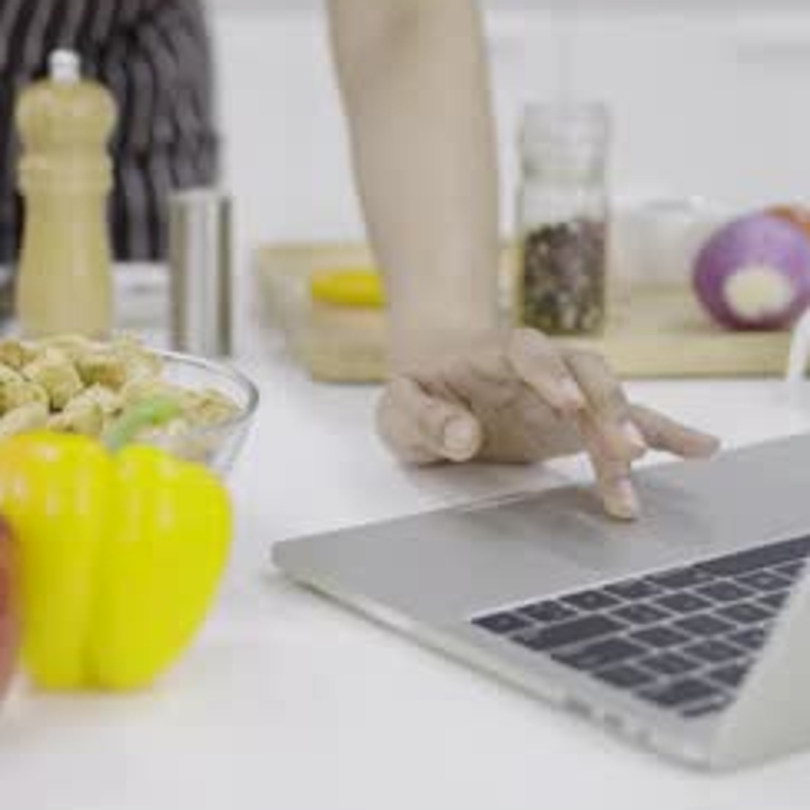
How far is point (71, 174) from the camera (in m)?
1.335
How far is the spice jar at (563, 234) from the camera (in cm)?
138.6
